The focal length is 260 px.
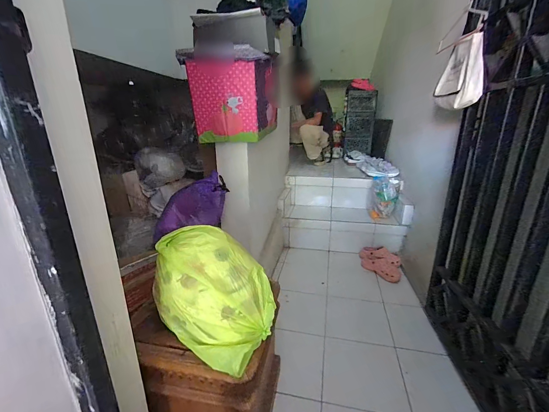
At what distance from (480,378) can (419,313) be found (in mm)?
334

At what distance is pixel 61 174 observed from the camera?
33.1 centimetres

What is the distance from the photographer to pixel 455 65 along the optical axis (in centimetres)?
82.2

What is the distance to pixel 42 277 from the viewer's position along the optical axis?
33.0cm

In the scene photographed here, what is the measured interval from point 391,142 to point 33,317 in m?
1.759

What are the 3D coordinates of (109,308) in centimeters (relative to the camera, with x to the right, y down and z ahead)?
(-27.4, 17.0, 44.1)

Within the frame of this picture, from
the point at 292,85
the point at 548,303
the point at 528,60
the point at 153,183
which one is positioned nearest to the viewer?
the point at 548,303

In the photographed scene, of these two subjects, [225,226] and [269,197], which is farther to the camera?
[269,197]

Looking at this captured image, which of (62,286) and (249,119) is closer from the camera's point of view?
(62,286)

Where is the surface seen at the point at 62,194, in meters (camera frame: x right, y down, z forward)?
(-0.265, -0.015, 0.330)

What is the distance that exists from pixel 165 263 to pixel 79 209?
0.782ft

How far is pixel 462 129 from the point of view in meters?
0.832

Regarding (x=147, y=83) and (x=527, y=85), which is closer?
(x=527, y=85)

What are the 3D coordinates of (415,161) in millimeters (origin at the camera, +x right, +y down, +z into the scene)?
(777, -246, 1461)

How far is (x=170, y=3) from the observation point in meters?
1.275

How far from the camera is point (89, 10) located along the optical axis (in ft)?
4.005

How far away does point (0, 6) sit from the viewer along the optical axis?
0.852ft

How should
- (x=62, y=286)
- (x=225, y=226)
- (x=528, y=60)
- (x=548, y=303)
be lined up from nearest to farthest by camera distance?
(x=62, y=286) → (x=548, y=303) → (x=528, y=60) → (x=225, y=226)

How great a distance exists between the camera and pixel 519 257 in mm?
580

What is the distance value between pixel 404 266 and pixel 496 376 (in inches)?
26.81

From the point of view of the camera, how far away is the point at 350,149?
1975 millimetres

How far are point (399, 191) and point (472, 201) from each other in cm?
60.0

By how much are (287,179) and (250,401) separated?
1.295 metres
